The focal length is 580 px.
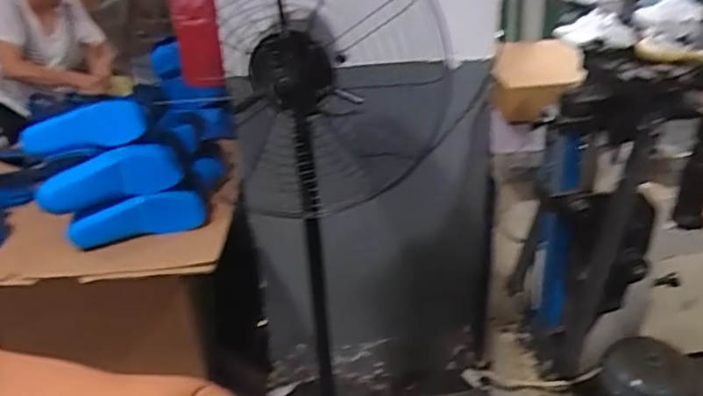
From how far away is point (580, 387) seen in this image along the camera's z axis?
1267mm

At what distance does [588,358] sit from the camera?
4.168 feet

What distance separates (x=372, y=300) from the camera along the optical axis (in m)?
1.609

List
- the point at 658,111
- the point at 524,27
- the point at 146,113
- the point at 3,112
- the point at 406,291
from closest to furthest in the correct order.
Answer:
1. the point at 658,111
2. the point at 146,113
3. the point at 406,291
4. the point at 524,27
5. the point at 3,112

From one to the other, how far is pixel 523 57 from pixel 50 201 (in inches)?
44.22

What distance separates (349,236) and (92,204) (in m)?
0.603

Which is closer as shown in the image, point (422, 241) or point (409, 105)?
point (409, 105)

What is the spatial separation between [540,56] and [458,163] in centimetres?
30.3

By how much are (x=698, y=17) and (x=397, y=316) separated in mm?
1764

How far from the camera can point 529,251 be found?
1.266m

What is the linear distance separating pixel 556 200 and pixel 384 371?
858 millimetres

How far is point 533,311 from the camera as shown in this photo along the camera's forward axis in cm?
124.4

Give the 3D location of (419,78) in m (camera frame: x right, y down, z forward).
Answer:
(0.108, -0.190, 0.929)

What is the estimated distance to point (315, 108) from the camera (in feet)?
3.454

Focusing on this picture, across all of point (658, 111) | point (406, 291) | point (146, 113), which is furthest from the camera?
point (406, 291)

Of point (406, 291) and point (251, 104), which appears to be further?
point (406, 291)

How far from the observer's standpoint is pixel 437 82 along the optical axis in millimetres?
931

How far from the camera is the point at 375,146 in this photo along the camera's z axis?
3.837ft

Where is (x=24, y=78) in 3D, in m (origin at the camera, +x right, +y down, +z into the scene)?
(-1.250, -0.457, 2.230)

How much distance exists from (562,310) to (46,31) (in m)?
2.397

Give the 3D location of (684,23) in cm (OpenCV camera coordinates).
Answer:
(131.7, -69.3, 231.2)

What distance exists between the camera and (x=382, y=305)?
5.306ft

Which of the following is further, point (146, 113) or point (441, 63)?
point (146, 113)
